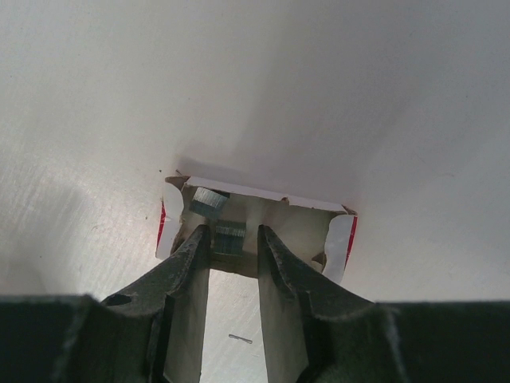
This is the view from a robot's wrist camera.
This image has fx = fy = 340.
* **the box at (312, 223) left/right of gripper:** right
